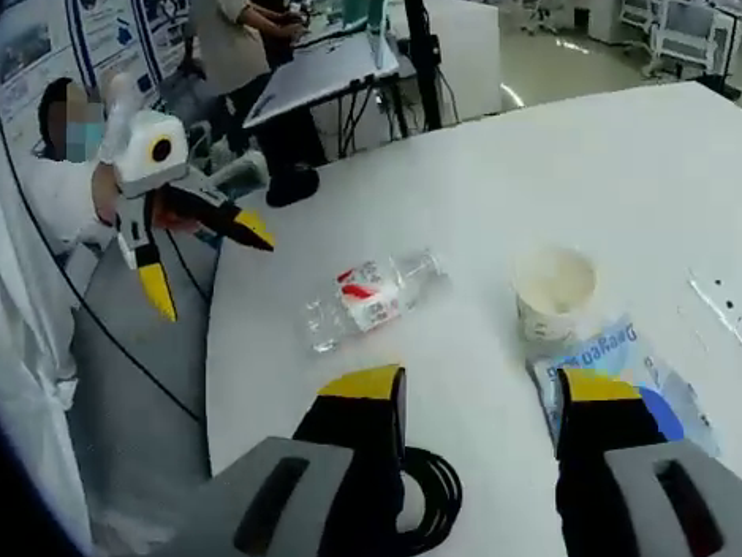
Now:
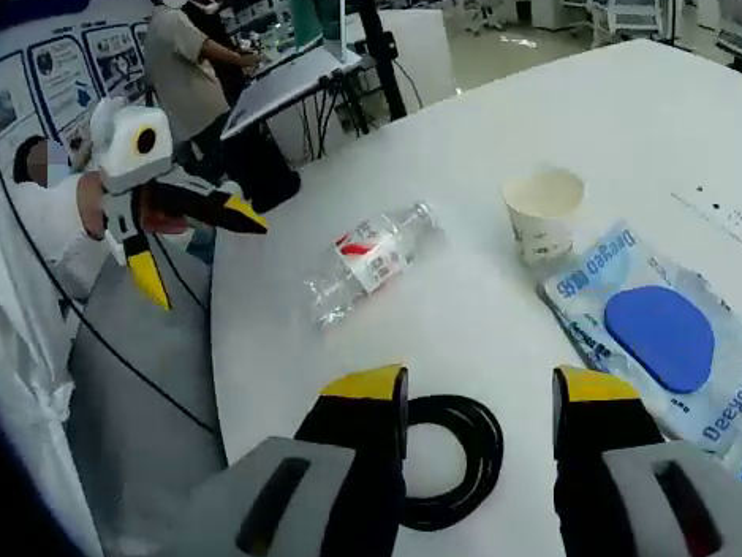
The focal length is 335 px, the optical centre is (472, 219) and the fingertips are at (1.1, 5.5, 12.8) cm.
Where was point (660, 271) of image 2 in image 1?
[653, 372]
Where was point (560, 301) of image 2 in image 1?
[547, 385]
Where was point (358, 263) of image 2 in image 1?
[357, 305]
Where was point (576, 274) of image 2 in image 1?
[570, 361]
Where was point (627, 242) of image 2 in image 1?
[628, 337]
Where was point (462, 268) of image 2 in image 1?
[461, 324]
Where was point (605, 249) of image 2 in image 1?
[604, 341]
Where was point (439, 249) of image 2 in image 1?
[443, 294]
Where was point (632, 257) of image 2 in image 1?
[629, 353]
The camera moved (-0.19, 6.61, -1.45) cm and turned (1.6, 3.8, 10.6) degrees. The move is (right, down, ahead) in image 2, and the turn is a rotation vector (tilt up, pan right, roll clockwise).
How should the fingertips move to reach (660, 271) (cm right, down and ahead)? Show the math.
Match in image 1: (653, 372)
Lens distortion: too large to triangulate
Depth by eye ≈ 26.4 cm
Right of the camera ≈ 16.9 cm
Down from the camera ≈ 4.7 cm
Offset = (right, down, depth) - fingertips = (16.9, 4.7, 26.4) - (1.1, 5.5, 12.8) = (15.8, -0.8, 13.6) cm
Between the fingers? no
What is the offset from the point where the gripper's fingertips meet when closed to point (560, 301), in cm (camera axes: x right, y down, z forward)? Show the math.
Match in image 1: (547, 385)
Lens distortion: too large to triangulate
Depth by eye ≈ 26.9 cm
Right of the camera ≈ 7.4 cm
Down from the camera ≈ 6.9 cm
Offset = (right, down, depth) - fingertips = (7.4, 6.9, 26.9) - (1.1, 5.5, 12.8) = (6.3, 1.4, 14.1) cm
Between the fingers? no
